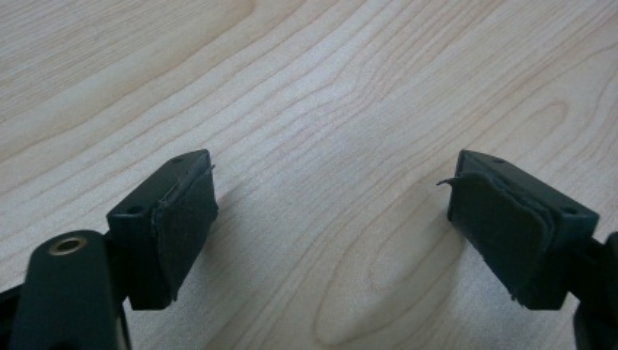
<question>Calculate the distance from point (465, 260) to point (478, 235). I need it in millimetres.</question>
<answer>That's roughly 22 mm.</answer>
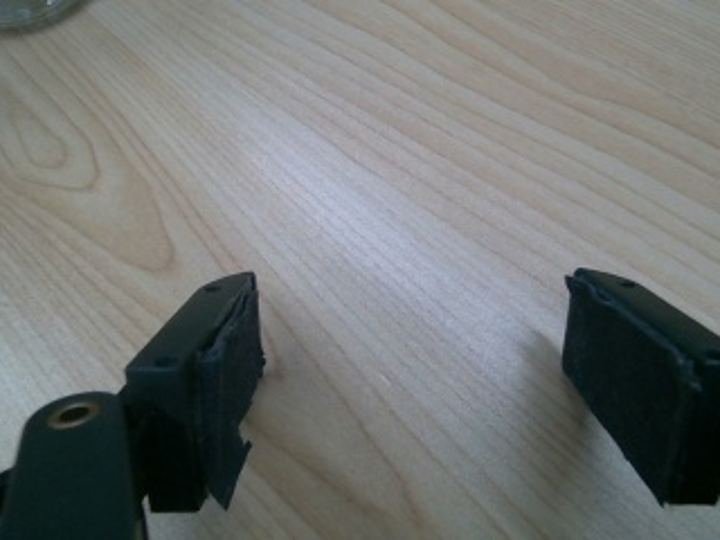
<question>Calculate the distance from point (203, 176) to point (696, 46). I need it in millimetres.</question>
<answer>That's roughly 163 mm.</answer>
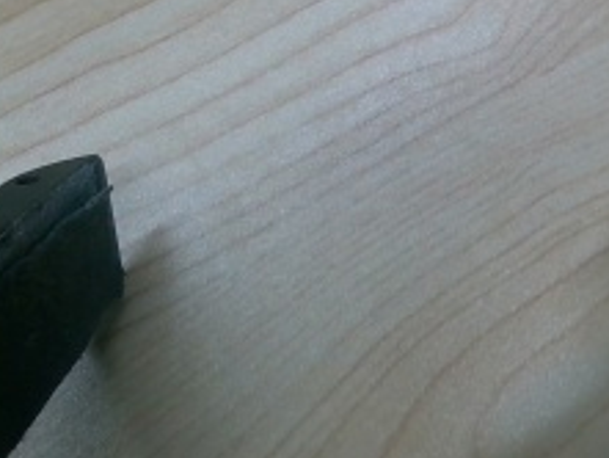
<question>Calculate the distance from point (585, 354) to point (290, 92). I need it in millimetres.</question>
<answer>That's roughly 67 mm.</answer>
